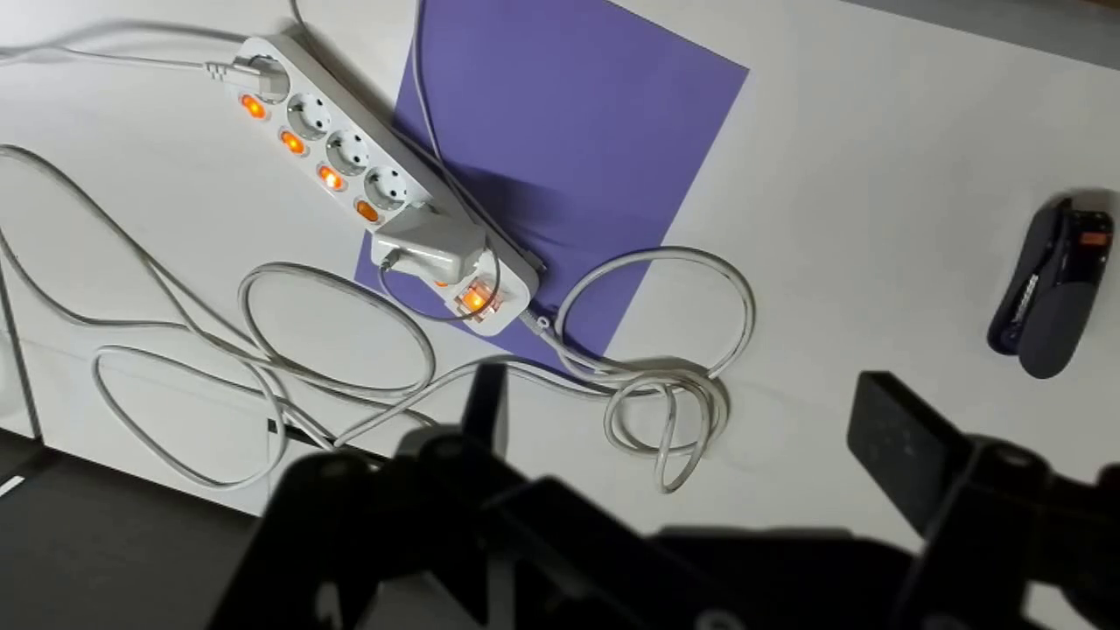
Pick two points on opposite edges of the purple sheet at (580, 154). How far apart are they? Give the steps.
Actual size ≈ 24.3 cm
Edge pixels: (423, 77), (681, 204)
Size in the image = √((681 - 423)² + (204 - 77)²) = 288 px
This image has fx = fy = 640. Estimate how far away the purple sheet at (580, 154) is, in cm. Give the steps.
Depth = focal length · actual size / size in the image = 640 · 24.3 / 288 = 54.0 cm
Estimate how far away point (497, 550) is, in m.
0.095
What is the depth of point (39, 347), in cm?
78.6
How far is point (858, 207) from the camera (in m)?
0.521
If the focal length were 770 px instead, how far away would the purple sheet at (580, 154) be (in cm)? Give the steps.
Depth = focal length · actual size / size in the image = 770 · 24.3 / 288 = 65.0 cm
